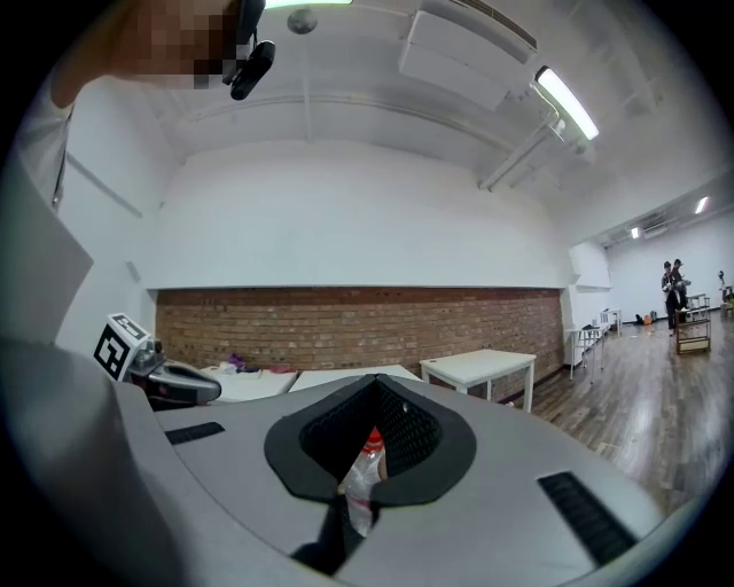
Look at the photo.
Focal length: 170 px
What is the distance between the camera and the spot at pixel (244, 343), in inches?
47.4 inches
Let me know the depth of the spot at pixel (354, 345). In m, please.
1.382 meters
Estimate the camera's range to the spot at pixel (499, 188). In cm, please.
196.3 centimeters
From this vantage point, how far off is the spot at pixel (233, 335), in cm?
119.3 centimeters
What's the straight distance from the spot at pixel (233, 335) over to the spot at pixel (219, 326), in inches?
6.3 inches
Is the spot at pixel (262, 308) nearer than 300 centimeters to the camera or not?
yes
